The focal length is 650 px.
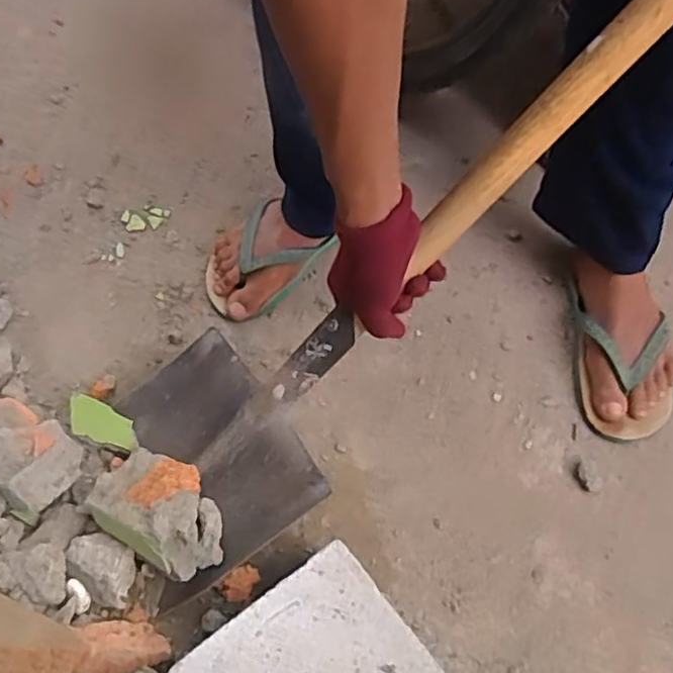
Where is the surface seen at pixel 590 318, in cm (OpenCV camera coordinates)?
(29.3, -1.8, 81.4)

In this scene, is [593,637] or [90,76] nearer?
[593,637]

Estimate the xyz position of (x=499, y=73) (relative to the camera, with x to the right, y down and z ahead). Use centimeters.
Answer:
(20.8, -34.4, 91.3)

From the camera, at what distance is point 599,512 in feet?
2.458

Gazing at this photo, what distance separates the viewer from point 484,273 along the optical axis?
881 mm

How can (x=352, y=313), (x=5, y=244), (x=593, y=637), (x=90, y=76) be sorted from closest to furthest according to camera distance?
(x=352, y=313) < (x=593, y=637) < (x=5, y=244) < (x=90, y=76)

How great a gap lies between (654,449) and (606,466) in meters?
0.067

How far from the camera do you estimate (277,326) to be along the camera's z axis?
819mm

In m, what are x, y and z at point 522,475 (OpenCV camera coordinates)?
(0.205, 0.159, 0.759)

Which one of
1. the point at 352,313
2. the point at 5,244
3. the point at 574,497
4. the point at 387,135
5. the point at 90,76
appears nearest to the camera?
the point at 387,135

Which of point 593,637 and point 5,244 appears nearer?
point 593,637

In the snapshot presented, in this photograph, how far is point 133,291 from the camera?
0.823m

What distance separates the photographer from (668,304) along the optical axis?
910mm

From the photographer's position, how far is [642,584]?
28.19 inches

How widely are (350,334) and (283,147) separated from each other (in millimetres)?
275

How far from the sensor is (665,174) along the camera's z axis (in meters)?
0.735

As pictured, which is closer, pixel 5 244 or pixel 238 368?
pixel 238 368

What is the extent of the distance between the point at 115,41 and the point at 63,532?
82.1 cm

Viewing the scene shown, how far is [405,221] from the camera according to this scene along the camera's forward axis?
559 millimetres

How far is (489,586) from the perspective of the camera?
69.4cm

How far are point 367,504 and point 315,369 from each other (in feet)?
0.599

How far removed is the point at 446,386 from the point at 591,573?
0.251 meters

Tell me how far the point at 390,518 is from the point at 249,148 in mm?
570
